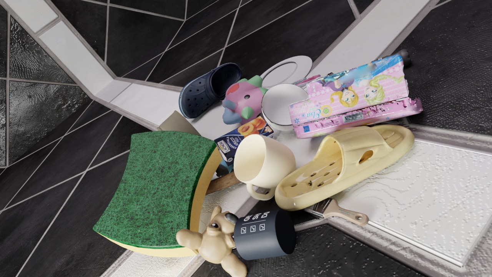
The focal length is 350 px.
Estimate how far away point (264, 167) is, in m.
0.637
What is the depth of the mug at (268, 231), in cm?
59.4
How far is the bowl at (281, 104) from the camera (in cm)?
82.3
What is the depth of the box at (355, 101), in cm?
67.4
